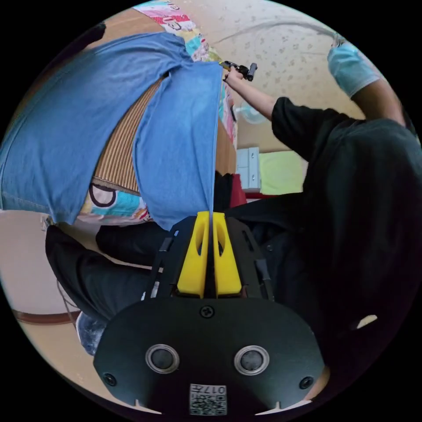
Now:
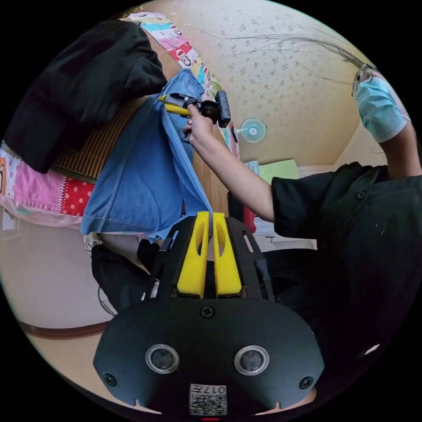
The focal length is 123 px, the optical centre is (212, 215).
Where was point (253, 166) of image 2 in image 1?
[253, 153]
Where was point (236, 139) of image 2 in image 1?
[234, 118]
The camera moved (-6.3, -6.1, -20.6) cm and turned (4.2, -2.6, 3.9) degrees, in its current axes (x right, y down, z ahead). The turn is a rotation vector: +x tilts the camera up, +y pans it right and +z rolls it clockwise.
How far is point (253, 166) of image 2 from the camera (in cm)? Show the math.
In image 1: (253, 153)
Lens distortion: too large to triangulate
Estimated depth: about 231.0 cm
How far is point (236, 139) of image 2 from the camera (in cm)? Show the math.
In image 1: (234, 118)
Lens distortion: too large to triangulate
Estimated depth: about 143.9 cm
